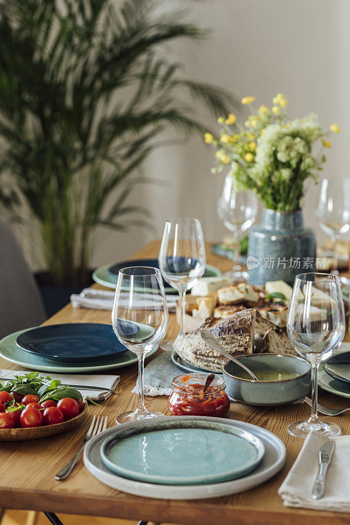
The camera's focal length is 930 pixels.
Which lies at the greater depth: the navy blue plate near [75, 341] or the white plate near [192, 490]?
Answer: The navy blue plate, I'd say.
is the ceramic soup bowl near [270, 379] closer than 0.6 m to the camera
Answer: no
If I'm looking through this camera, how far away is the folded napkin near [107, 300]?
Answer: Around 2.11 m.
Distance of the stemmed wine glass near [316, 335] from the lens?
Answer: The camera is 1.33 m from the stemmed wine glass near [316, 335].
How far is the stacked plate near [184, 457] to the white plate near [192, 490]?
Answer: It comes to 0.08 m.
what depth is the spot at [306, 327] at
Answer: 1.33 m, roughly.
